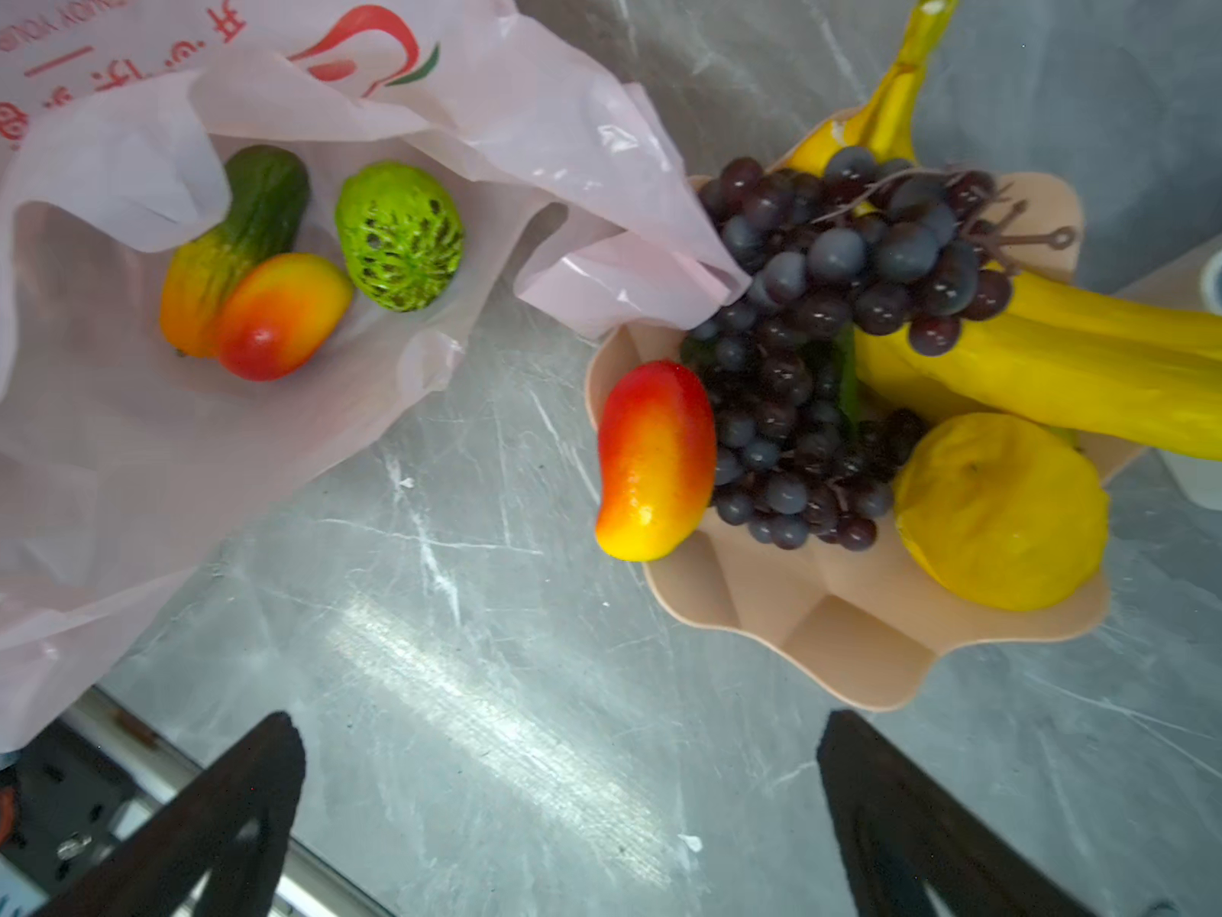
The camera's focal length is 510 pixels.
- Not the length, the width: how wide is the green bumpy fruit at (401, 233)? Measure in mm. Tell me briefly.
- About 63 mm, judging by the image.
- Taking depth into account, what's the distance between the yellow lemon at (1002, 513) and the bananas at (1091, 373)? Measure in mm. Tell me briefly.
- approx 60 mm
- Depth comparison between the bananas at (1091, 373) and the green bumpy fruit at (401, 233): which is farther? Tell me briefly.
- It's the green bumpy fruit.
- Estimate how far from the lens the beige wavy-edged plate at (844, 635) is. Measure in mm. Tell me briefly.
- Approximately 245 mm.
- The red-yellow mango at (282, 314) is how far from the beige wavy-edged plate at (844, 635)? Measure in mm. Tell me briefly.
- Straight line: 331 mm.
